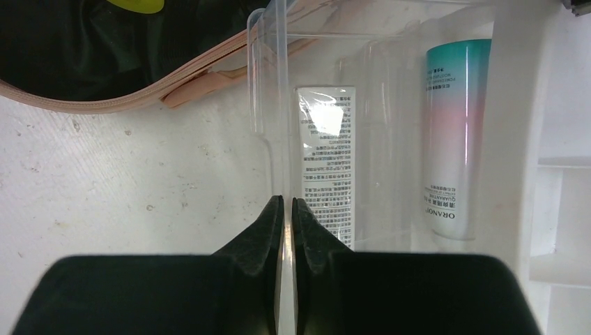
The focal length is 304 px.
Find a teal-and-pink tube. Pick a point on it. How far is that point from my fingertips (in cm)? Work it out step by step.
Where the fingertips would meet: at (286, 204), depth ≈ 14.9 cm
Teal-and-pink tube: at (453, 140), depth ≈ 19.7 cm
Ahead = object depth − fingertip depth = 19.7 − 14.9 = 4.8 cm
Right of the fingertips ≈ 10.8 cm
Down from the fingertips ≈ -3.6 cm
Straight-line distance = √(ahead² + right² + down²) = √(4.8² + 10.8² + (-3.6)²) = 12.4 cm
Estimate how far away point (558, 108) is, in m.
0.18
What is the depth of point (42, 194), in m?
0.28
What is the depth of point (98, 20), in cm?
26.0
